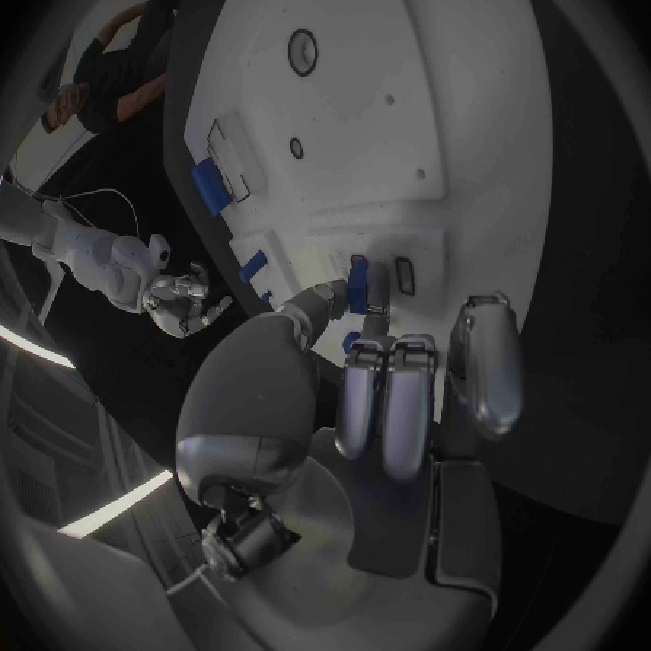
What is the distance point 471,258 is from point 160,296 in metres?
0.400

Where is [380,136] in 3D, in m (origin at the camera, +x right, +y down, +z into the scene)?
(0.026, -0.072, 0.075)

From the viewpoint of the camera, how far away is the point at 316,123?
0.090m

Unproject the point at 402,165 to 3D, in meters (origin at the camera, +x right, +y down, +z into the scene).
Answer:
(0.037, -0.061, 0.078)

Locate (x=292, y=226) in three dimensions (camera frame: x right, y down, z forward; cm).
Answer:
(-3.3, -7.8, 18.4)

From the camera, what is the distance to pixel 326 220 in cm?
14.8

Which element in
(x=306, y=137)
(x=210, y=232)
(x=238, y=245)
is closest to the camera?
(x=306, y=137)

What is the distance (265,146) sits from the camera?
136 mm

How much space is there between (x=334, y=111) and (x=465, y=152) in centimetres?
6.7

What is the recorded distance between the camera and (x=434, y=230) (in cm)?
9.0

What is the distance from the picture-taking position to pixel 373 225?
0.397 ft

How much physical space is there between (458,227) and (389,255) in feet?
0.145

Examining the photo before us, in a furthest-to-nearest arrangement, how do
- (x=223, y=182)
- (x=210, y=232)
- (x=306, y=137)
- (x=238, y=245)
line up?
(x=210, y=232), (x=238, y=245), (x=223, y=182), (x=306, y=137)

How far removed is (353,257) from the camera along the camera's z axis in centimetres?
14.0

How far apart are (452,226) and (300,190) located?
0.344ft

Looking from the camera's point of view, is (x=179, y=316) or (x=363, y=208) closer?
(x=363, y=208)

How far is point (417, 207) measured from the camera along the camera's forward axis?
0.094 m

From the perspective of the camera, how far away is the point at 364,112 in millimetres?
71

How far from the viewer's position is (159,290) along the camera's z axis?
260 mm

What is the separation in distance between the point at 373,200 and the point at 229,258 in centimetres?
43.0

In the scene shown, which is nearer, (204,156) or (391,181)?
(391,181)
